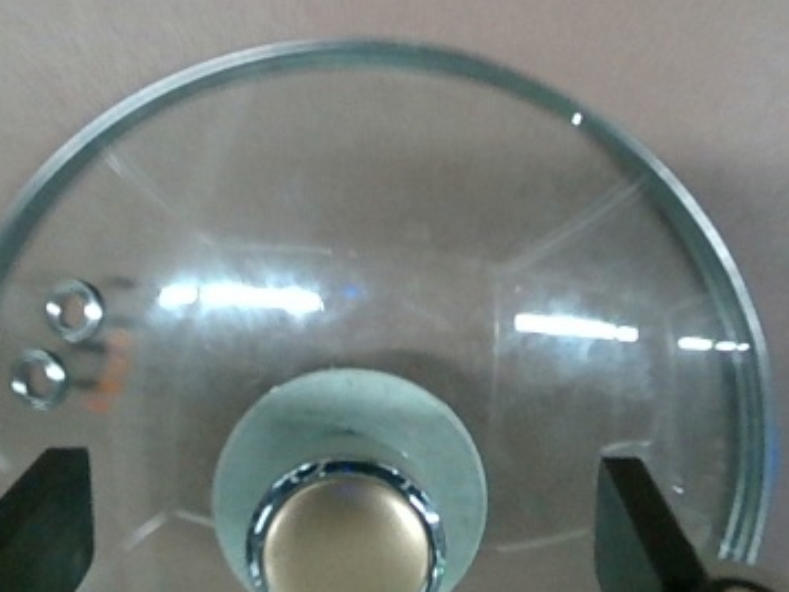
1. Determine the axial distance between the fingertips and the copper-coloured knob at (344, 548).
2.8 cm from the fingertips.
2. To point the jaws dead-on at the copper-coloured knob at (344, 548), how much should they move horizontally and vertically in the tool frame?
Go 0.2 cm left and 2.5 cm down.
